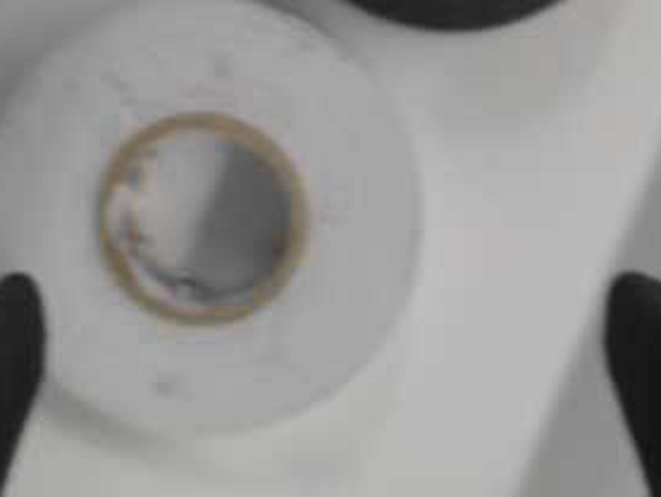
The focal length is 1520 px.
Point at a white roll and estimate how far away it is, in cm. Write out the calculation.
Location: (204, 185)
Opposite edges: (125, 13), (296, 413)
Size in the image = √((296 − 125)² + (413 − 13)²) = 435 px
Real size ≈ 7.6 cm
Distance from the camera = focal length × real size / size in the image = 1520 × 7.6 / 435 = 26.6 cm
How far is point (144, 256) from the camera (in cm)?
28.1
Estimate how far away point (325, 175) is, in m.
0.266
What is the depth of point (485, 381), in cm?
28.7
